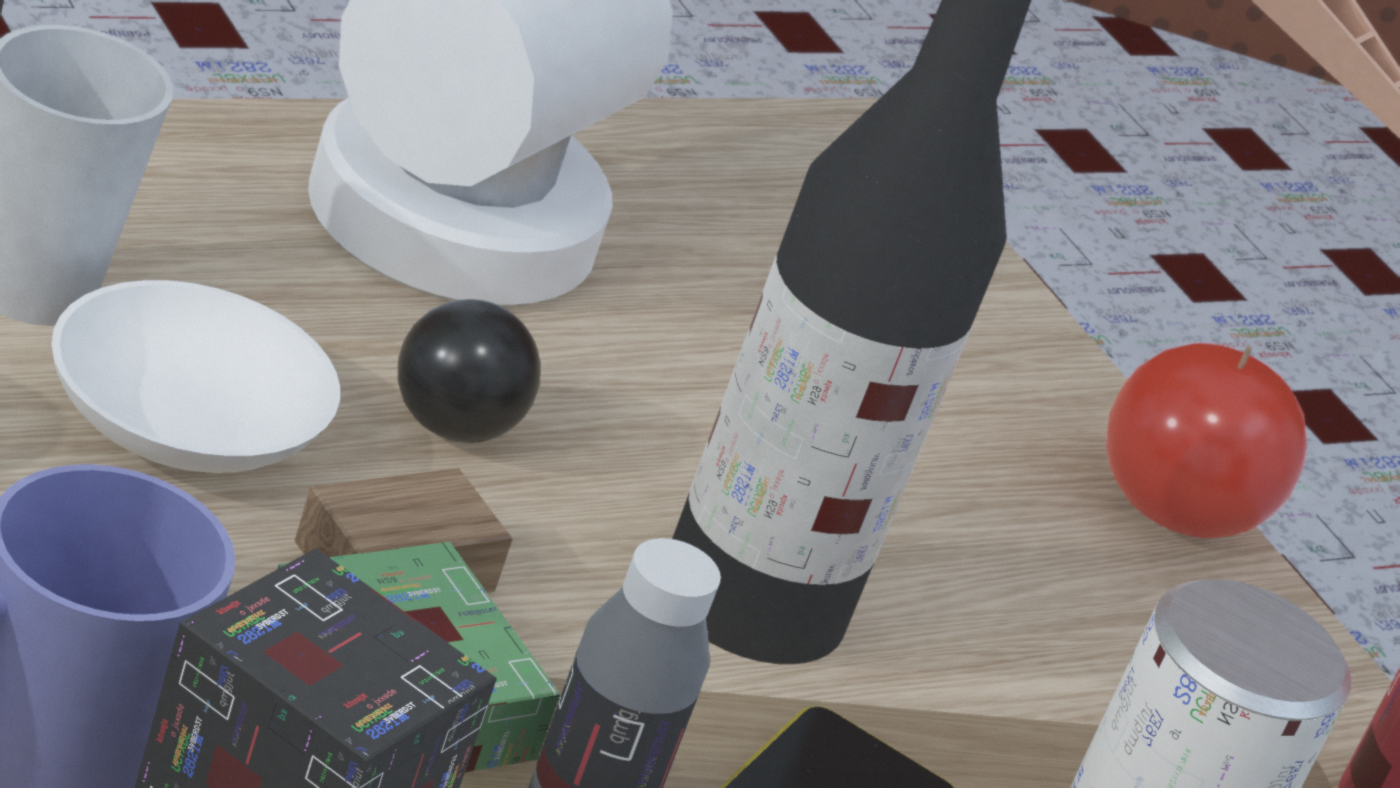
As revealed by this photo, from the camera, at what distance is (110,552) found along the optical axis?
1.151m

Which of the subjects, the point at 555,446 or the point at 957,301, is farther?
the point at 555,446

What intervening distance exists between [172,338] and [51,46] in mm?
122

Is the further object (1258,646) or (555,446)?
(555,446)

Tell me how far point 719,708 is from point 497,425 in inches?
5.95

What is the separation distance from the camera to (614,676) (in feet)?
3.727

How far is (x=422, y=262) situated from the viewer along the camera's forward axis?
4.669 ft

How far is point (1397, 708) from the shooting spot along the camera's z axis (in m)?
1.288

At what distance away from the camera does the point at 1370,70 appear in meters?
1.198

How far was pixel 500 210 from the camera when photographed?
144.0cm

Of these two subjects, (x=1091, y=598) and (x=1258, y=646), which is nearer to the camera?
(x=1258, y=646)

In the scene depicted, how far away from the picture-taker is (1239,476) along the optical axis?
141.1 cm

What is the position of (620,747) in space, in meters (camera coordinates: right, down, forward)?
(-0.027, 0.119, 1.149)

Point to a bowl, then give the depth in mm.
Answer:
[194,375], 1332 mm

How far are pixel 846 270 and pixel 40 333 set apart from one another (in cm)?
33.4

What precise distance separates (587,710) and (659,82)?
1.995 meters

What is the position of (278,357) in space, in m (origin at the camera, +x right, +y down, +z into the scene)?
(-0.165, -0.014, 1.337)

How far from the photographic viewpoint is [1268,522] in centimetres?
279.9

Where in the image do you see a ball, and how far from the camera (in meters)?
(469, 370), 1.318 meters
